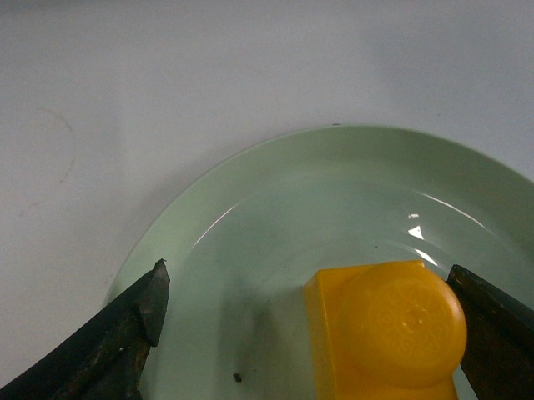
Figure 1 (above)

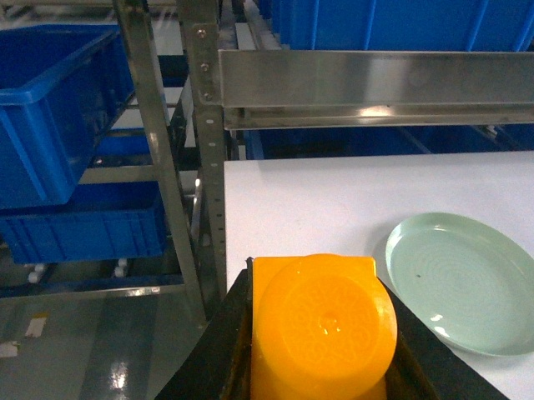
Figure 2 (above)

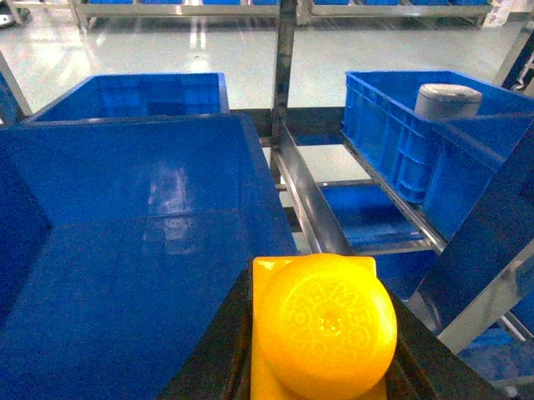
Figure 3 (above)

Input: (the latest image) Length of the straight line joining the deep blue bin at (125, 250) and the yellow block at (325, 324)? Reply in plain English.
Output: The Euclidean distance from the deep blue bin at (125, 250) to the yellow block at (325, 324) measures 49.6 cm.
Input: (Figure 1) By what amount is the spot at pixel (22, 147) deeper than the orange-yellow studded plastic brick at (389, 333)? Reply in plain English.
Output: Behind the orange-yellow studded plastic brick at (389, 333), at a greater camera distance, sits the spot at pixel (22, 147), by 8.9 cm.
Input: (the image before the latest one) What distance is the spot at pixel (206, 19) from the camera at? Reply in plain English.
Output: The scene depth at the spot at pixel (206, 19) is 47.7 cm.
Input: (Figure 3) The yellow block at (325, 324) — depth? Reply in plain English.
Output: The camera sees the yellow block at (325, 324) at a depth of 6.4 cm.
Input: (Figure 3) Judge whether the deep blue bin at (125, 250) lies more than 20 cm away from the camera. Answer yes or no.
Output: Yes
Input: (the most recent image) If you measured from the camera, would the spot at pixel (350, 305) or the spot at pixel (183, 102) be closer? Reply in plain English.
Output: Between the spot at pixel (183, 102) and the spot at pixel (350, 305), the nearer to the camera turns out to be the spot at pixel (350, 305).
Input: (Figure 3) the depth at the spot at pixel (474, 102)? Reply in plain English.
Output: The camera sees the spot at pixel (474, 102) at a depth of 79.0 cm.
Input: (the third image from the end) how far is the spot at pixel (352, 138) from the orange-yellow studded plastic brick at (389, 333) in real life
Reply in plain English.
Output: Going straight from the orange-yellow studded plastic brick at (389, 333) to the spot at pixel (352, 138) covers 9.0 cm.
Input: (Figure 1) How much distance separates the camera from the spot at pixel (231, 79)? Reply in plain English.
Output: The distance between the lens and the spot at pixel (231, 79) is 17.6 cm.
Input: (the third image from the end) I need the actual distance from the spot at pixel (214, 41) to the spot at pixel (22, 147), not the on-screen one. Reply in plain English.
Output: The segment joining the spot at pixel (214, 41) and the spot at pixel (22, 147) has a length of 11.1 cm.
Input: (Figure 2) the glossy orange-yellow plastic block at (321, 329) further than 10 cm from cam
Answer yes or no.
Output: No
